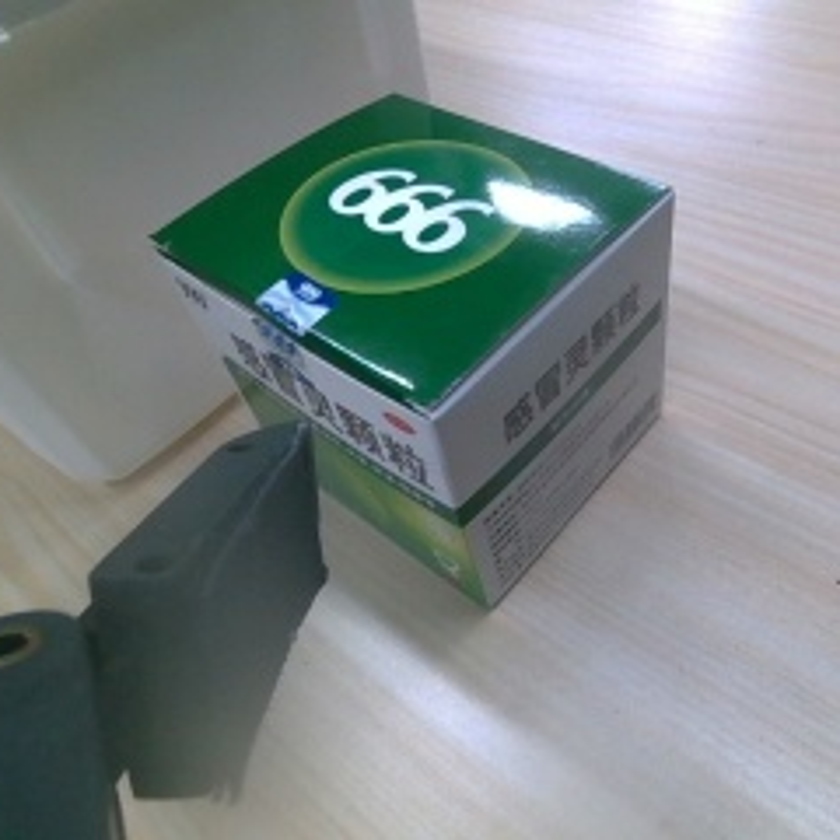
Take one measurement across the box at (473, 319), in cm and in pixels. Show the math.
Real size ≈ 11.4 cm
Edge pixels: (280, 152), (629, 454)
Size in the image = sqrt((629 - 280)^2 + (454 - 152)^2) = 462 px
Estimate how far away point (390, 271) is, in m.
0.148
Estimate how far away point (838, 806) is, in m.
0.149
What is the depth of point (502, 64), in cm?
35.8
